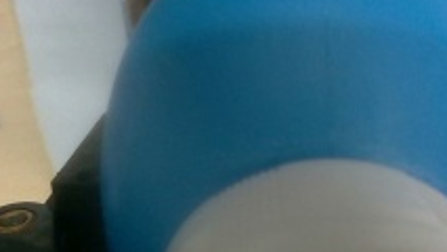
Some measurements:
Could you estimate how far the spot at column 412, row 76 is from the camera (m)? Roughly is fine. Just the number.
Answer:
0.08
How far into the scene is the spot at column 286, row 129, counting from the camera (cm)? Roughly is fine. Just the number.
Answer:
8
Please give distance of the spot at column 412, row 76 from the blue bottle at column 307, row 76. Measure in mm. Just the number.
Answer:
18
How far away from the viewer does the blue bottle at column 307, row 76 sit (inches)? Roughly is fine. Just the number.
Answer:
3
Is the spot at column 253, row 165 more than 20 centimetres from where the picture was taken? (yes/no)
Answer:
no
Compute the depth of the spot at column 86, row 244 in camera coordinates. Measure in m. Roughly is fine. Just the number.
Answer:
0.09
